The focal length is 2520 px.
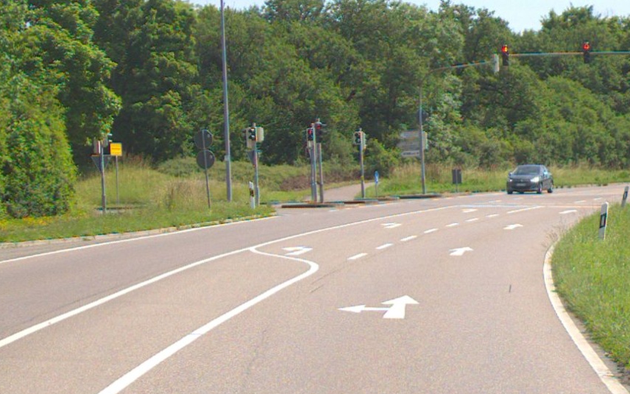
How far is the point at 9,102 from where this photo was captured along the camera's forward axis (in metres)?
77.4

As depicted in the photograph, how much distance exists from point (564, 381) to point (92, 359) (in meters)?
4.38

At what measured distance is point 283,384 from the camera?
18.5 metres

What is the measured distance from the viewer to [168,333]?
2401 cm

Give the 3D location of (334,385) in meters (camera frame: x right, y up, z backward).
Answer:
(0.14, -1.37, -18.39)

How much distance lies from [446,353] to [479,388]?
11.8 feet

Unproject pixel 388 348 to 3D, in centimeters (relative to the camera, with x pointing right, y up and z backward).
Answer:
(64, -131, -2192)

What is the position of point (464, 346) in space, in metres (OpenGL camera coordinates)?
(1.33, -1.31, -22.35)

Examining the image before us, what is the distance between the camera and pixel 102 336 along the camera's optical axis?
23.7m

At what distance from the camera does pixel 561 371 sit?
1944cm

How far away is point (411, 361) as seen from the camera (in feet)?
67.3

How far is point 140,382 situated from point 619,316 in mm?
6542

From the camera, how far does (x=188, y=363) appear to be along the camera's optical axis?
20183 mm

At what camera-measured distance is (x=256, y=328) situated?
25069 mm

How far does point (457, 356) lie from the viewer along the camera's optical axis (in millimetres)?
20923
